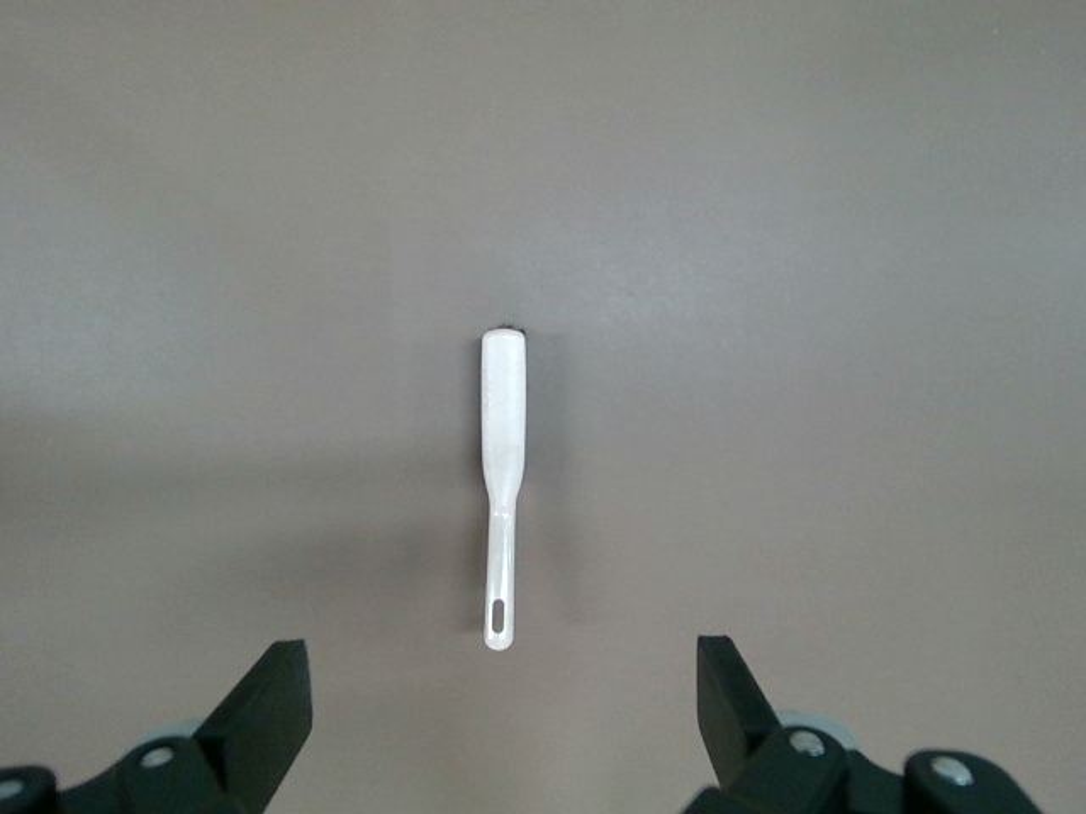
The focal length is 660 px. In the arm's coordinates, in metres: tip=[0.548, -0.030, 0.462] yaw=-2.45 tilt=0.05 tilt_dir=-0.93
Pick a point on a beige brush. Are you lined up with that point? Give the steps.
Beige brush: pixel (503, 458)
Spot straight below the gripper: (530, 439)
Error right in the image ≈ -0.024 m
Error up in the image ≈ -0.012 m
Image right, in the arm's axes = (cos(yaw), sin(yaw)) = (cos(-2.45), sin(-2.45)) = (-0.770, -0.638)
Image up, in the arm's axes = (-sin(yaw), cos(yaw)) = (0.638, -0.770)
Move = error right · image right + error up · image up = -0.024 · (-0.770, -0.638) + (-0.012) · (0.638, -0.770) = (0.011, 0.025) m
New position = tip + move = (0.548, -0.030) + (0.011, 0.025) = (0.559, -0.005) m
Length of the move = √(0.011² + 0.025²) = 0.027 m
Lined up (within 0.02 m)? 0.027 ≥ 0.02, so no
